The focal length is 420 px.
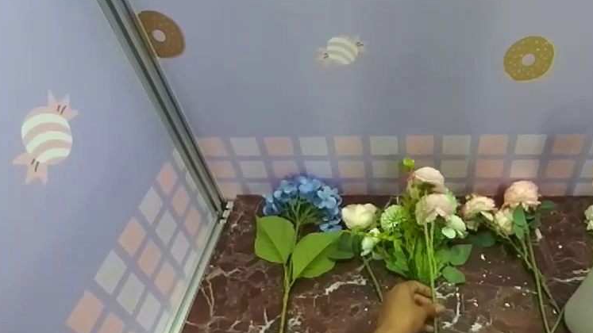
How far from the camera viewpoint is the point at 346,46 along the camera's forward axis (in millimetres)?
767

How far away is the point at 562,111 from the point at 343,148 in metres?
0.461

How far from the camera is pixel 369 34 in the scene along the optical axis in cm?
76.0

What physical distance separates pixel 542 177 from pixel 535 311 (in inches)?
12.30

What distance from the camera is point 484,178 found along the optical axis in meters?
0.891

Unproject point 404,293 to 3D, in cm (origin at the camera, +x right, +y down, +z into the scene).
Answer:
(17.3, 20.5, 64.5)

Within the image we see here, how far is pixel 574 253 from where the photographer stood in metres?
0.761

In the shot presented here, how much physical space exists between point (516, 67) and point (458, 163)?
24.6 centimetres

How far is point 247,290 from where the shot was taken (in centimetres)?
87.5

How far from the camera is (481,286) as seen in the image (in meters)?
0.754

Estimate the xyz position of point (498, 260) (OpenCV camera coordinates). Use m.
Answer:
(0.414, 0.192, 0.790)

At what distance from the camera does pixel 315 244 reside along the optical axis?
0.867 metres

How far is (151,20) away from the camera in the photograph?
2.702 feet

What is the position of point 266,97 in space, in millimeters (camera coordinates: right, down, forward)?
(-57, -138, 888)

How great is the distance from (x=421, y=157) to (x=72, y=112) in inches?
24.75

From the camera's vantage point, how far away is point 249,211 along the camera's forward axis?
1044 mm
